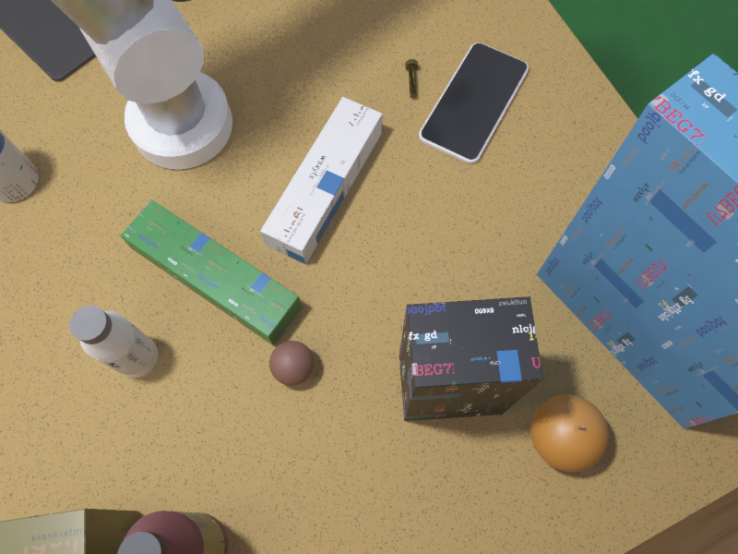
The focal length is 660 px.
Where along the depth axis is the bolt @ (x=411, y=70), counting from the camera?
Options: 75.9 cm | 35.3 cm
75.9 cm
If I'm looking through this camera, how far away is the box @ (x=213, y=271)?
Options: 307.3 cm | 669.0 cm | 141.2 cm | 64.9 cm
64.9 cm
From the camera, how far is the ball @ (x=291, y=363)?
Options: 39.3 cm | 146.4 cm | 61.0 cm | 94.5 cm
61.0 cm
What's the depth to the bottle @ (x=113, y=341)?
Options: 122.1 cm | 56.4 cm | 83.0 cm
56.4 cm
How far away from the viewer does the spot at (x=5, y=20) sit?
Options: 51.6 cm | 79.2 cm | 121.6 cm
79.2 cm
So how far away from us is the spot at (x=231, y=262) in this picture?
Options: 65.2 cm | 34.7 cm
65.2 cm
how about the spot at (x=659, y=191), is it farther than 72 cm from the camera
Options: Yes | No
No
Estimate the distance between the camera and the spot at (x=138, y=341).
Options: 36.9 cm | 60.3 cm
60.3 cm
